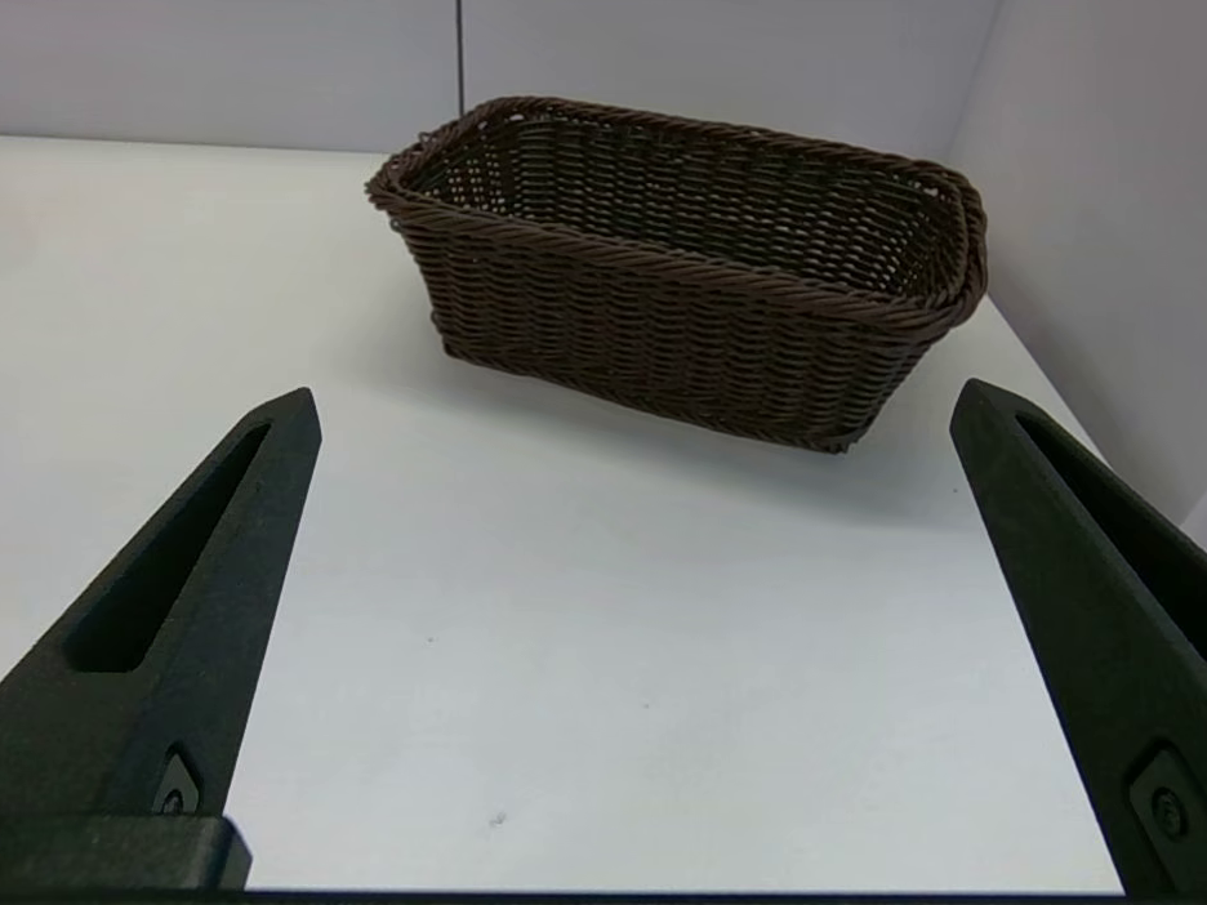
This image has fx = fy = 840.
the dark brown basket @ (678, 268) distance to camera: 35.0 cm
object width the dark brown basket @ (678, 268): 26.2 cm
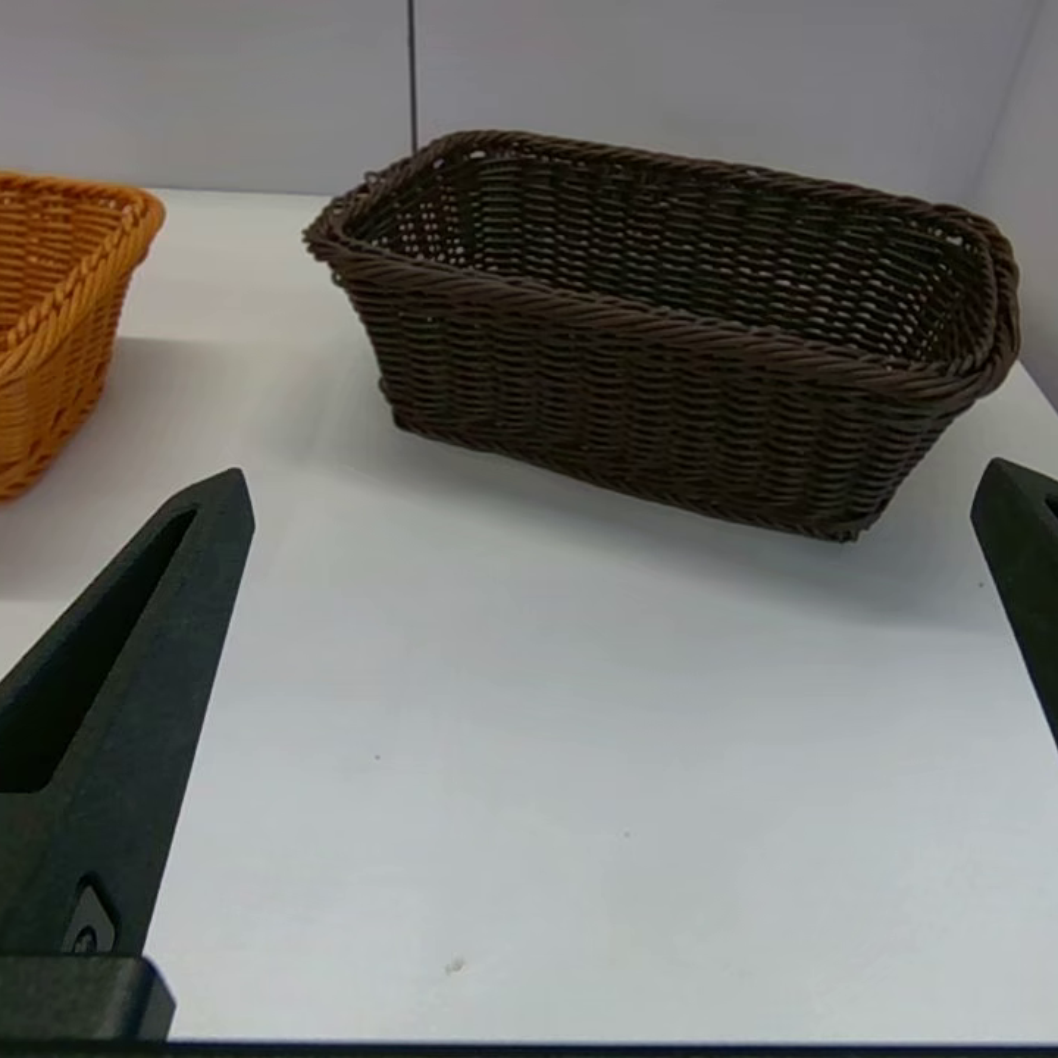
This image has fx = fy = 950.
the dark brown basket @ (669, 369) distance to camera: 36.3 cm
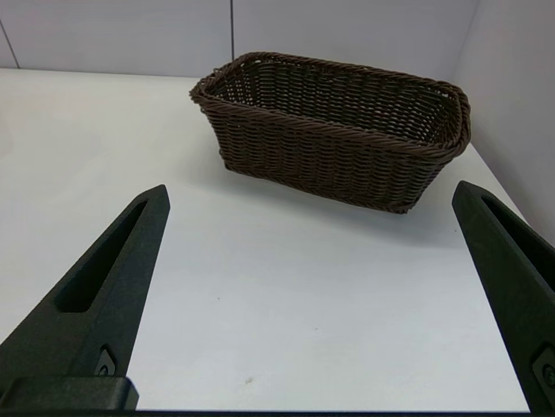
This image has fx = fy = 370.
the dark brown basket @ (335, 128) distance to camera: 34.7 cm
